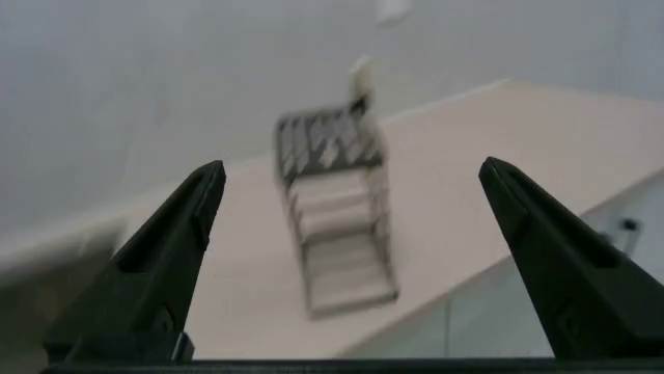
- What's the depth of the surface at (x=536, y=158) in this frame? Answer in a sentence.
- The depth is 640mm.
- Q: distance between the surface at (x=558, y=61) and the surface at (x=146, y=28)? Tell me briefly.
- approx 1317mm
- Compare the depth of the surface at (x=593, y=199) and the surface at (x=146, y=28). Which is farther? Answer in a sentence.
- The surface at (x=146, y=28) is further away.
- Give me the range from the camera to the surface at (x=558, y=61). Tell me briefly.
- Looks like 1212mm.
